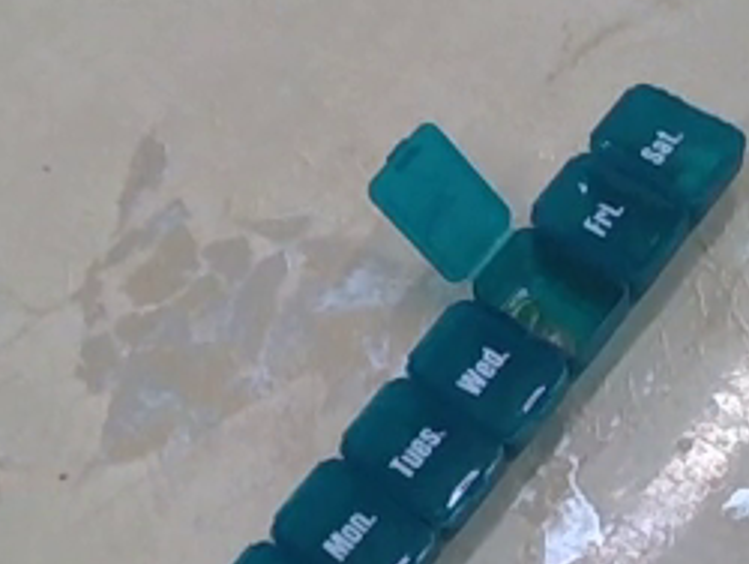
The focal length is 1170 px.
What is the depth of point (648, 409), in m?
0.33
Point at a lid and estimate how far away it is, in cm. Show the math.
Pixel: (429, 187)
Edges: (392, 151), (489, 254)
Size in the image = √((489 - 392)² + (254 - 151)²) = 141 px
True size ≈ 4.0 cm
Depth = focal length · true size / size in the image = 1170 · 4.0 / 141 = 33.2 cm
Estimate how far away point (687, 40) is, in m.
0.37
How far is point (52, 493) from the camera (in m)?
0.35
